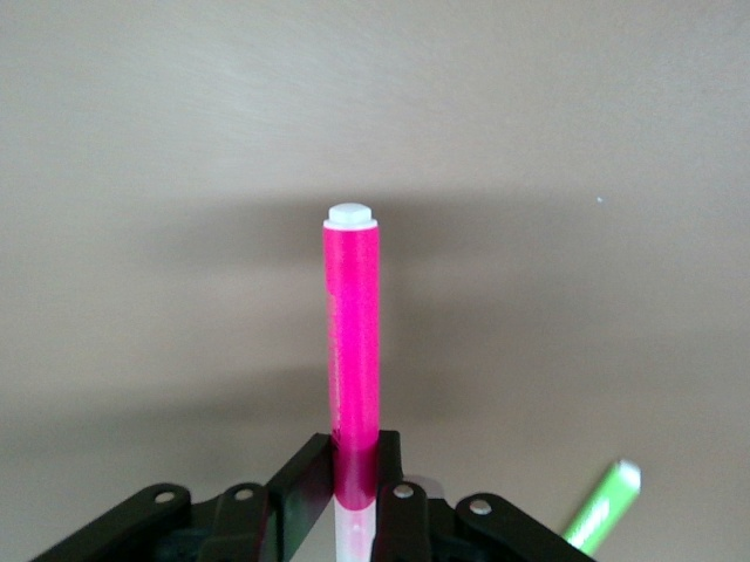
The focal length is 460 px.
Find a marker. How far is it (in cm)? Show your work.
Position in the image: (618, 488)
Opposite edges: (591, 495), (621, 516)
Apparent size = √((621 - 591)² + (516 - 495)²) = 37 px
Physical size ≈ 2.1 cm
Distance = focal length · physical size / apparent size = 460 · 2.1 / 37 = 26.1 cm
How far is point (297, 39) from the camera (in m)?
0.172
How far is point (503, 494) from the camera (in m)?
0.249
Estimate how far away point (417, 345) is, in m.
0.216
